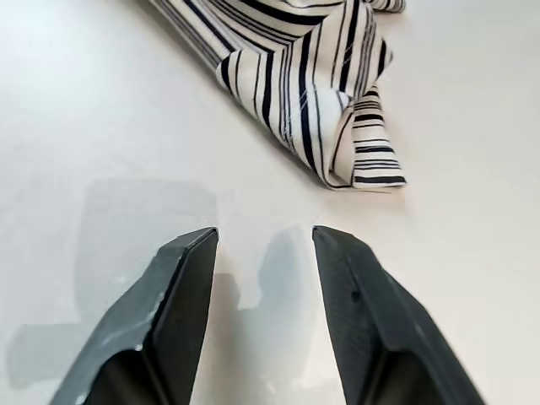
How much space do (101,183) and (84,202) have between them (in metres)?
0.01

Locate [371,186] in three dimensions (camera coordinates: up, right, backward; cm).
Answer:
(1.8, 5.7, -14.4)

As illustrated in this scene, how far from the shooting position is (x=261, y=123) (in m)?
0.15

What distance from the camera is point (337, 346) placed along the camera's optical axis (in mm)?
75

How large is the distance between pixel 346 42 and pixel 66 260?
17.1 centimetres

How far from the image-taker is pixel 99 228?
0.353 feet

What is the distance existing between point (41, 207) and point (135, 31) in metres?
0.11

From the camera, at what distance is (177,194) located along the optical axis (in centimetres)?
12.1

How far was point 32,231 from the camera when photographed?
0.331 ft

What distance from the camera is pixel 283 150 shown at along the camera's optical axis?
0.478ft

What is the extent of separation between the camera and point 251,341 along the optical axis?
0.11m

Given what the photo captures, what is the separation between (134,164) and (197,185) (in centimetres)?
2.9

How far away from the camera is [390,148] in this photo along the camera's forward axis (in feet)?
0.48

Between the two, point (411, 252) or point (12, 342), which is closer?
point (12, 342)

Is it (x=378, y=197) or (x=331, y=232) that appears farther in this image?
(x=378, y=197)

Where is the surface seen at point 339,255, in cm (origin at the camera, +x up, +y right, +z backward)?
(-1.1, 2.1, -7.5)

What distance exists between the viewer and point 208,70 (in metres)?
0.15

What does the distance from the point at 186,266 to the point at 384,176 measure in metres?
0.12

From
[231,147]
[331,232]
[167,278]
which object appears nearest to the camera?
[167,278]

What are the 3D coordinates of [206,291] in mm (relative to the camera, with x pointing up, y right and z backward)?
(-25, -21, -87)

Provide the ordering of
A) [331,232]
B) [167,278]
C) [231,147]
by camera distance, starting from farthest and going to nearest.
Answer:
[231,147] > [331,232] > [167,278]

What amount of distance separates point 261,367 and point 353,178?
10.2 centimetres

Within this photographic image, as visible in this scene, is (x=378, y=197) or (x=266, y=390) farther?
(x=378, y=197)
